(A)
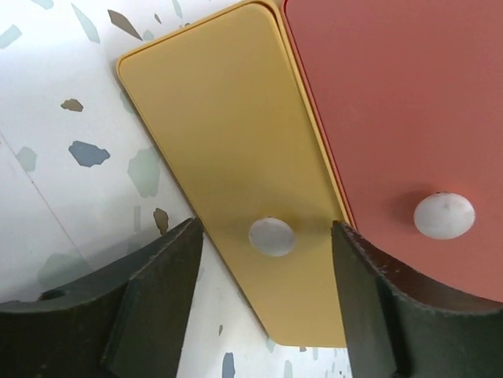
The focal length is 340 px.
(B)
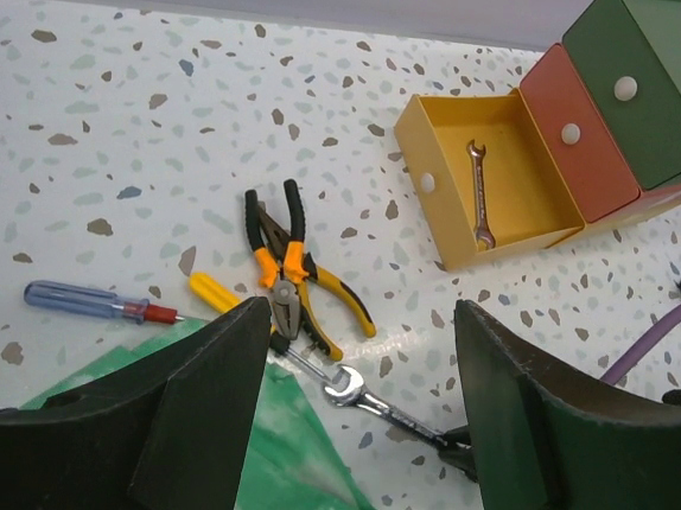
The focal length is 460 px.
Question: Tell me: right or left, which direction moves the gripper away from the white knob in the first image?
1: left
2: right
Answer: 1

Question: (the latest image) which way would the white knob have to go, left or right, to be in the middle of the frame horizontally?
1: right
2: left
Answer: 2

